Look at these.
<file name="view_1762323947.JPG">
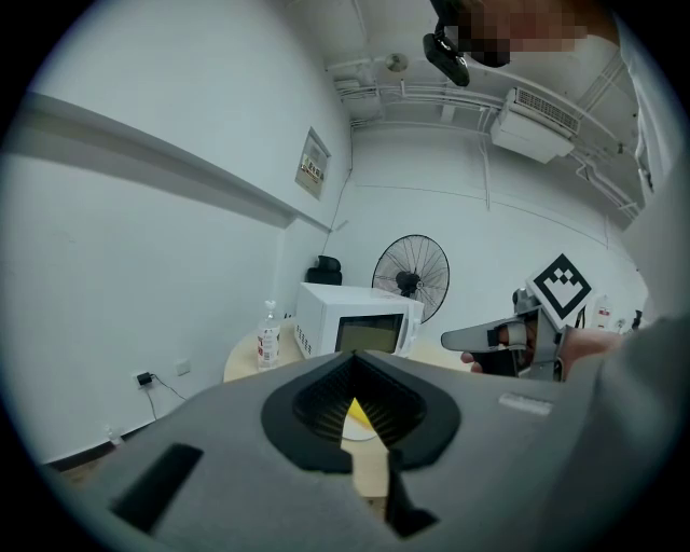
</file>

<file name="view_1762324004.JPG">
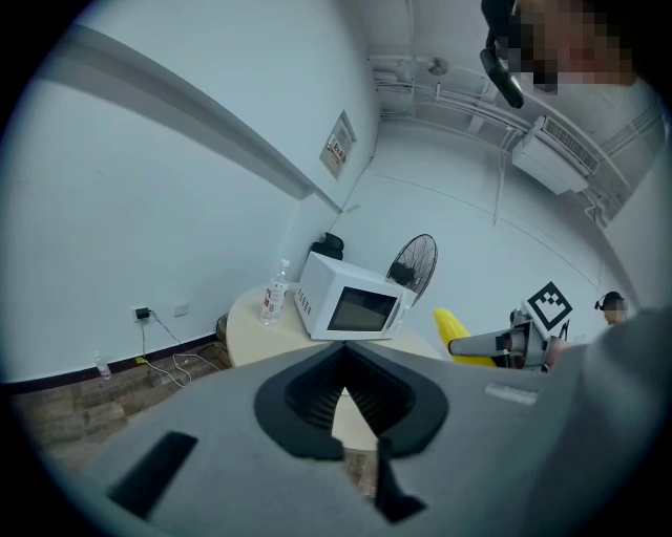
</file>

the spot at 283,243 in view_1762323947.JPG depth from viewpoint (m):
1.38
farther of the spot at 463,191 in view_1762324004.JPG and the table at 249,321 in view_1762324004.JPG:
spot at 463,191 in view_1762324004.JPG
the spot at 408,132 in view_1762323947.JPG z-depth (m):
1.68
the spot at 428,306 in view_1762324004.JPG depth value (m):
1.68
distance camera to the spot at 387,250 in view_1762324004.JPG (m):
1.83
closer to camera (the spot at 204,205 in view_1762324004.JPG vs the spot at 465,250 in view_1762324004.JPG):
spot at 204,205 in view_1762324004.JPG
